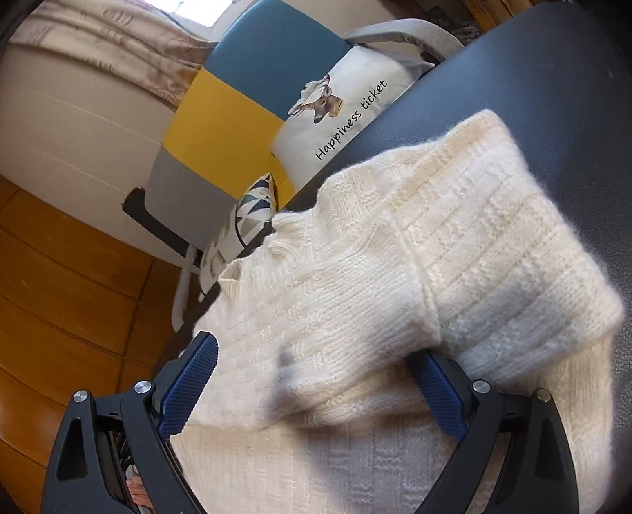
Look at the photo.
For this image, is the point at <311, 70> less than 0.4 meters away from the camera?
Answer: No
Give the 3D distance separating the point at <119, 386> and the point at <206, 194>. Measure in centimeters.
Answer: 106.3
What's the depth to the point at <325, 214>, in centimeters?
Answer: 20.5
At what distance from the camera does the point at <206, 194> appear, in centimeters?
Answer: 96.5
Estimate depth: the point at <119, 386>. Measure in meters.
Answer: 0.849
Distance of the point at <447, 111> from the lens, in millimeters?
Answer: 164
